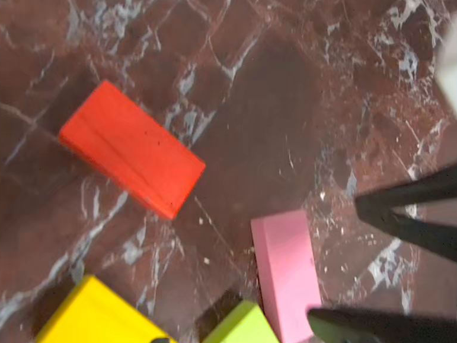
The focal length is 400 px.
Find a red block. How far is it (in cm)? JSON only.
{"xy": [110, 131], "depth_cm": 17.3}
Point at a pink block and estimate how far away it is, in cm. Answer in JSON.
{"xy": [280, 232], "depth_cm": 21.6}
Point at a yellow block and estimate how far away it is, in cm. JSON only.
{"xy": [98, 334], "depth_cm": 15.8}
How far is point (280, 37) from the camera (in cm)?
25.4
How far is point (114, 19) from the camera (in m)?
0.199
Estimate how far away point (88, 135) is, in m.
0.168
